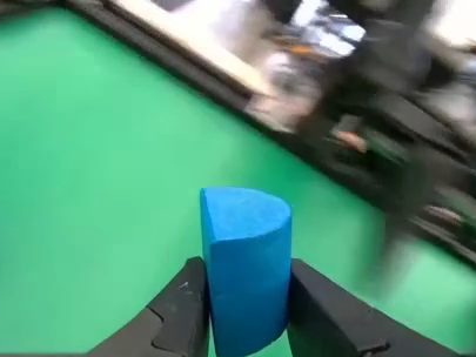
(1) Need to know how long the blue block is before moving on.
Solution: Looks like 0.043 m.
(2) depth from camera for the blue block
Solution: About 0.084 m from the camera.
